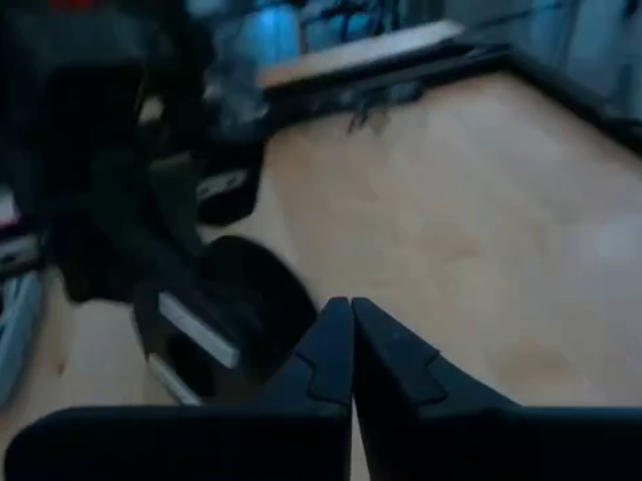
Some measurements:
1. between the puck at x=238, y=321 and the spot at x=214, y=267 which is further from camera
The spot at x=214, y=267
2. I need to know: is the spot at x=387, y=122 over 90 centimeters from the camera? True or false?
False
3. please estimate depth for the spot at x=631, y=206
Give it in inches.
13.1 inches
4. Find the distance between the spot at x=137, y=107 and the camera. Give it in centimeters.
19.7 centimeters
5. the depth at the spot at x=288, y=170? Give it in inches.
16.7 inches
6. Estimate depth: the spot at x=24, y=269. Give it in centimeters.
18.0 centimeters
